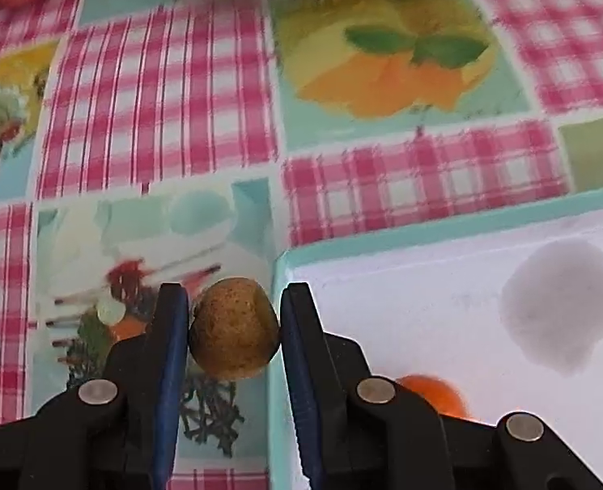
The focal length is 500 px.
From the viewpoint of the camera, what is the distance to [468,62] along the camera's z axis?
0.716 ft

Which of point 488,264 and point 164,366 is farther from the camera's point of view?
point 488,264

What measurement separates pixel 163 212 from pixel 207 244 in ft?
0.086

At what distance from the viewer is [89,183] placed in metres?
0.220

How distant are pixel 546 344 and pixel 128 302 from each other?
17.2 centimetres

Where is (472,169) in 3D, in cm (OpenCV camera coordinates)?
(7.3, -3.0, 20.0)

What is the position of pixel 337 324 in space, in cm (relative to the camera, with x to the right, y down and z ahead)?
(1.4, 3.0, 18.8)

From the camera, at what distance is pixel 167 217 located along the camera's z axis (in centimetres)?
21.2

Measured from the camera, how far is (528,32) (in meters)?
0.221

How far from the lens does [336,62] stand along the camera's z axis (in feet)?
0.743

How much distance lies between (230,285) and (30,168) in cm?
16.9

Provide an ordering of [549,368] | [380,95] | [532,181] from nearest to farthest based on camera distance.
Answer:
[549,368]
[532,181]
[380,95]

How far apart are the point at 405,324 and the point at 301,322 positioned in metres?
0.093

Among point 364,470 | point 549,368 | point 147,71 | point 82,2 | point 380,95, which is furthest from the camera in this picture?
point 82,2

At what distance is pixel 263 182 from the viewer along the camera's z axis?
21.0 cm

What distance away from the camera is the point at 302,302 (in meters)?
0.109

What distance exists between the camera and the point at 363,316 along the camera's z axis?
188 millimetres

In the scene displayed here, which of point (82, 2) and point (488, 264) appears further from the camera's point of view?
point (82, 2)

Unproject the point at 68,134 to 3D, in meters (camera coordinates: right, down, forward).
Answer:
(-0.120, -0.055, 0.232)

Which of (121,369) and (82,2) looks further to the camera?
(82,2)

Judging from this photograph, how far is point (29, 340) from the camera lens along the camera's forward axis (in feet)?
0.658

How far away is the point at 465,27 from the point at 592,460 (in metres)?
0.208

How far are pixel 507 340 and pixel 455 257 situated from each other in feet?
0.127
